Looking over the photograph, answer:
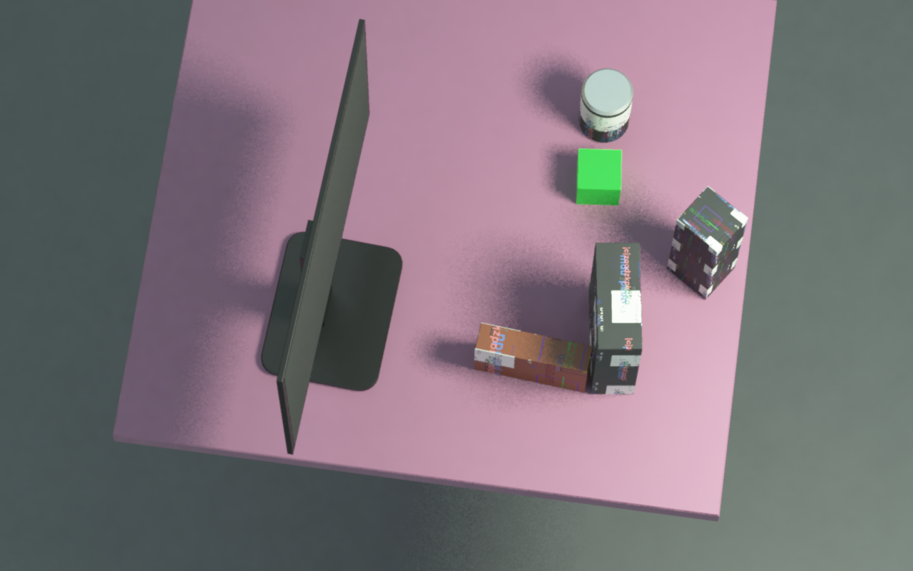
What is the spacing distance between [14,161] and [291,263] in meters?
1.081

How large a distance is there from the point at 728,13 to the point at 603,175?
350mm

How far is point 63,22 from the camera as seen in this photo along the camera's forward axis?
17.972 ft

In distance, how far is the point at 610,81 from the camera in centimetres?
445.3

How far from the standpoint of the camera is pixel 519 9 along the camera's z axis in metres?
4.612

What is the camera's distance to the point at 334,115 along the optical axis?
455.2 centimetres

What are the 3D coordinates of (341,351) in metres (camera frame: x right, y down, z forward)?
(-0.164, 0.094, 4.417)

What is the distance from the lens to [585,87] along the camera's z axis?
4.450 meters

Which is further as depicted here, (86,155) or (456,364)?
(86,155)

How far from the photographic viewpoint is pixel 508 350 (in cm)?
433.3

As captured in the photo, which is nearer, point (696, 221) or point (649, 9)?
point (696, 221)

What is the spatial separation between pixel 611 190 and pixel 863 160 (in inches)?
41.89

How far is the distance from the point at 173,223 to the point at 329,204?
46.7 centimetres

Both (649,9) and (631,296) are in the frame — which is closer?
(631,296)

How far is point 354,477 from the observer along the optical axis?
204.59 inches

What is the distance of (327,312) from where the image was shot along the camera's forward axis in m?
4.430

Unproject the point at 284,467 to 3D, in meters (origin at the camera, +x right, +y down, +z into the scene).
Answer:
(-0.287, 0.305, 5.202)
